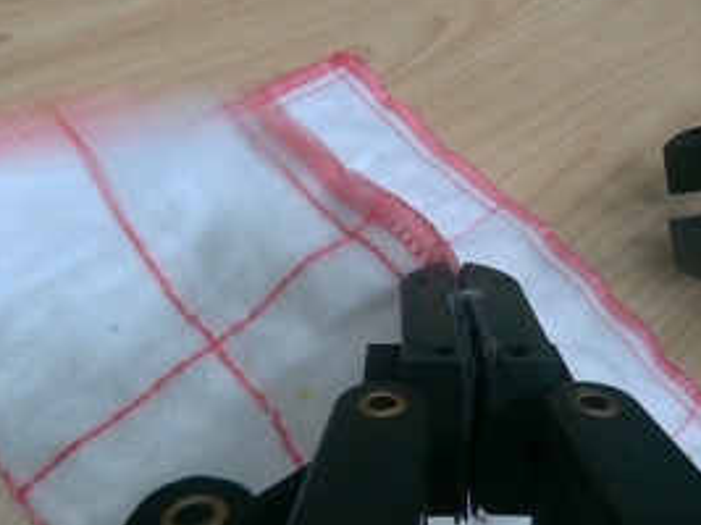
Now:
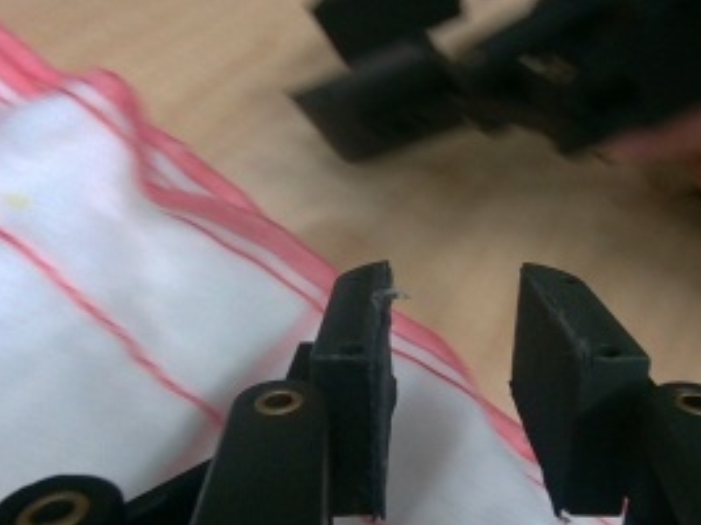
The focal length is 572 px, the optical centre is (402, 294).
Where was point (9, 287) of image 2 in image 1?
hidden
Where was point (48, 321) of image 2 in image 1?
hidden
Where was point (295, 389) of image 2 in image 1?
on the gripper
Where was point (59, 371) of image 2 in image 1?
hidden
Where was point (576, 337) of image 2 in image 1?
on the gripper
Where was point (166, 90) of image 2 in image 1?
[528, 179]
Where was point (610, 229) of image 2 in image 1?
out of view
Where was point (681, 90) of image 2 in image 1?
out of view
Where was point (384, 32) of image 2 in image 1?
out of view
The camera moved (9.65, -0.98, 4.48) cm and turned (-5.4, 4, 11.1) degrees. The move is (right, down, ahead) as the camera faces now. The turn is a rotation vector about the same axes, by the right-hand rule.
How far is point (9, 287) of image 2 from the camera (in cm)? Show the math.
In image 1: hidden, so can't triangulate
Estimated depth: about 13.6 cm
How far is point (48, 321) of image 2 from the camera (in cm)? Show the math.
In image 1: hidden, so can't triangulate
Estimated depth: about 13.4 cm
